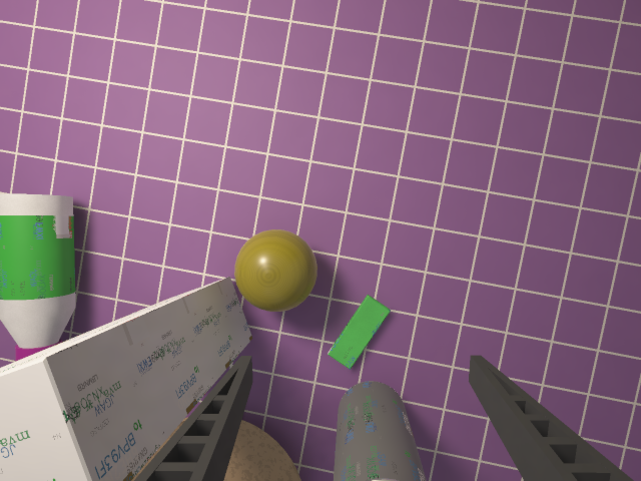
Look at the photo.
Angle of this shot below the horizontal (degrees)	85
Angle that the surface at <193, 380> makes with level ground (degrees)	90
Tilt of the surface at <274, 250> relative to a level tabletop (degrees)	35
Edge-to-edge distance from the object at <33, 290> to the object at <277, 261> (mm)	133
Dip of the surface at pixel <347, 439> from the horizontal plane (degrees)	90
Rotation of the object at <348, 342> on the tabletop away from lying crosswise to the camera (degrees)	57
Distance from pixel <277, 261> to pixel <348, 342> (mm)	96
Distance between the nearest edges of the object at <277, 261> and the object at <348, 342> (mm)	42
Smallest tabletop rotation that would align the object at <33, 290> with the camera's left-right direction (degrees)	90
